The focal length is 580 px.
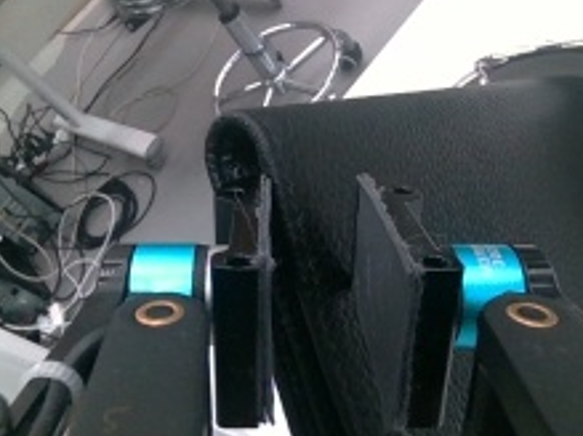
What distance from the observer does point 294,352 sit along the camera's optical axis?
0.369 ft

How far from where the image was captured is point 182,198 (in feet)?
4.583

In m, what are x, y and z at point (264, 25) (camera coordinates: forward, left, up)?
(1.585, 0.075, 0.529)

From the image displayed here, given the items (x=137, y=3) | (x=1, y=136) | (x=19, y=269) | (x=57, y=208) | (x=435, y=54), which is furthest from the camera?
(x=1, y=136)

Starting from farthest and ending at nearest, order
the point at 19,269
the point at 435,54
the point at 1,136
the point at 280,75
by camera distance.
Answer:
the point at 1,136 > the point at 19,269 > the point at 280,75 > the point at 435,54

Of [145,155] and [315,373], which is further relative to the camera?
[145,155]

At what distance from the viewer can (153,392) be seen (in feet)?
0.196

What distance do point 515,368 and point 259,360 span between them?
35mm

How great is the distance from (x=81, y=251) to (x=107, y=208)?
0.131 metres

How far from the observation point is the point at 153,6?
3.105ft

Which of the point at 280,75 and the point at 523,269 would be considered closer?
the point at 523,269

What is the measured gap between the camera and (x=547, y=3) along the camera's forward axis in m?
0.368

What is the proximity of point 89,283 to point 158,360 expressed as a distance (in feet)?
4.649

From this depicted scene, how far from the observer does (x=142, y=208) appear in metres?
1.444

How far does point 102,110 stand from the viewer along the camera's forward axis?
1769 millimetres

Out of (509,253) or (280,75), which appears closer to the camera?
(509,253)

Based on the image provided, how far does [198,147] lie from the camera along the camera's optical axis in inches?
57.64

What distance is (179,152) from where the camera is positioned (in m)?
1.486

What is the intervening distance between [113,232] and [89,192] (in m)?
0.182

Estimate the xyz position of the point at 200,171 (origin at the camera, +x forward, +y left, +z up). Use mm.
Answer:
(1408, 223, 114)

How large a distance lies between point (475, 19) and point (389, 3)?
3.511ft

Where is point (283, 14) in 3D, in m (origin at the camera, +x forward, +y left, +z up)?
(1.570, 0.024, 0.553)
